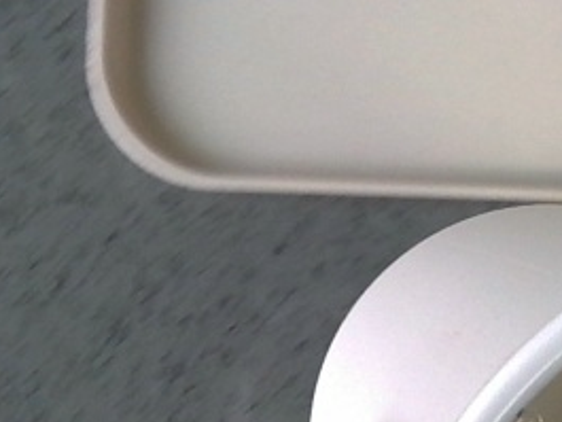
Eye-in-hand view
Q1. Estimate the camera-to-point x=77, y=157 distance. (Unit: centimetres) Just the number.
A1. 23.6

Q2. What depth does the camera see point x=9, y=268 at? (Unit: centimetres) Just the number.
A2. 22.7

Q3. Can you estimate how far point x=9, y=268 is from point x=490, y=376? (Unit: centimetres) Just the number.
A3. 18.1

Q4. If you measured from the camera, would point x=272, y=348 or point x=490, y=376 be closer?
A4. point x=490, y=376

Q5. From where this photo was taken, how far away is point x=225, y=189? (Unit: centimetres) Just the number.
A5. 23.8

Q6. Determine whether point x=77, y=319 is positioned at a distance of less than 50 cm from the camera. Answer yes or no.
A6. yes

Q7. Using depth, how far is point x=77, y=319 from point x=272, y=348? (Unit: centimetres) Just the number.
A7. 5.3

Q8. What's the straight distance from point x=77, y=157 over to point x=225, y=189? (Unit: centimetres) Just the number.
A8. 4.1

